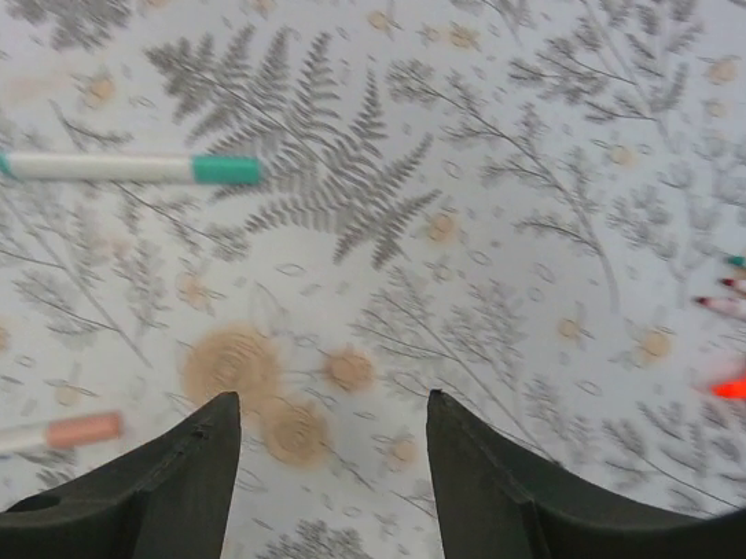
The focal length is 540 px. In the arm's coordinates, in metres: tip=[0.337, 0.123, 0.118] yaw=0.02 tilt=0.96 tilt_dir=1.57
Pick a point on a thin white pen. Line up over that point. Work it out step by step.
Thin white pen: pixel (745, 309)
Going straight down, the gripper lands at: (329, 397)
Offset right in the picture ≈ 0.196 m
Offset up in the picture ≈ 0.041 m
Picture right, in the arm's axes = (cos(yaw), sin(yaw)) = (cos(0.02), sin(0.02)) = (1.000, 0.020)
Picture up, in the arm's axes = (-sin(yaw), cos(yaw)) = (-0.020, 1.000)
Move = offset right · picture right + offset up · picture up = 0.196 · (1.000, 0.020) + 0.041 · (-0.020, 1.000) = (0.195, 0.045) m
Target = tip + move = (0.337, 0.123) + (0.195, 0.045) = (0.532, 0.168) m
Length of the move = √(0.195² + 0.045²) = 0.200 m
Lined up before the move (within 0.02 m)? 0.200 ≥ 0.02, so no
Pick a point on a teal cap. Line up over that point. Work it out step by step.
Teal cap: pixel (217, 170)
Going straight down, the gripper lands at: (329, 397)
Offset right in the picture ≈ -0.052 m
Offset up in the picture ≈ 0.105 m
Picture right, in the arm's axes = (cos(yaw), sin(yaw)) = (cos(0.02), sin(0.02)) = (1.000, 0.020)
Picture up, in the arm's axes = (-sin(yaw), cos(yaw)) = (-0.020, 1.000)
Move = offset right · picture right + offset up · picture up = -0.052 · (1.000, 0.020) + 0.105 · (-0.020, 1.000) = (-0.054, 0.104) m
Target = tip + move = (0.337, 0.123) + (-0.054, 0.104) = (0.283, 0.227) m
Length of the move = √((-0.054)² + 0.104²) = 0.117 m
Lined up before the move (within 0.02 m)? 0.117 ≥ 0.02, so no
